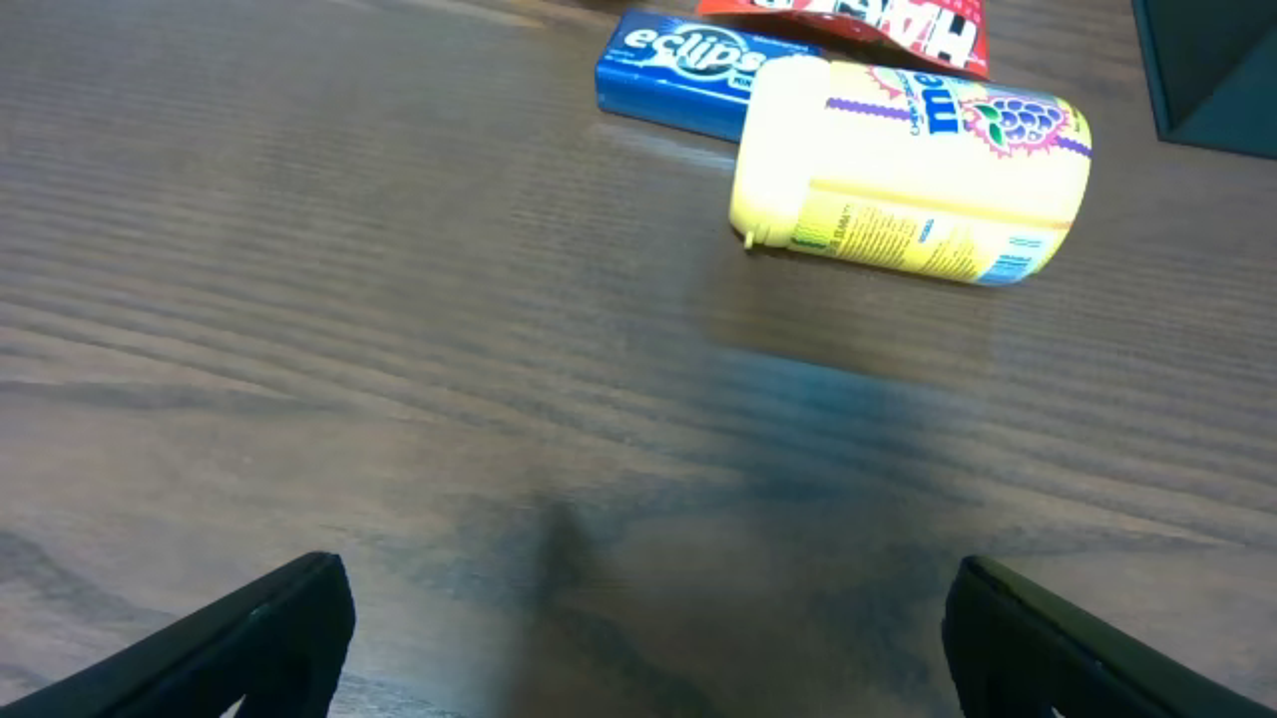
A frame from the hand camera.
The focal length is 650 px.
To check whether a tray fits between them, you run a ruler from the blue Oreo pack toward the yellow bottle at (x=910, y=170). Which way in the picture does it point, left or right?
right
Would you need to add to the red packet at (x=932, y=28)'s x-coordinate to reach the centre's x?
no
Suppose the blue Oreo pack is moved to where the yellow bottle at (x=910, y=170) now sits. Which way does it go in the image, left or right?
right
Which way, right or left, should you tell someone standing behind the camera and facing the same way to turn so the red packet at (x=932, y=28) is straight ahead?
right
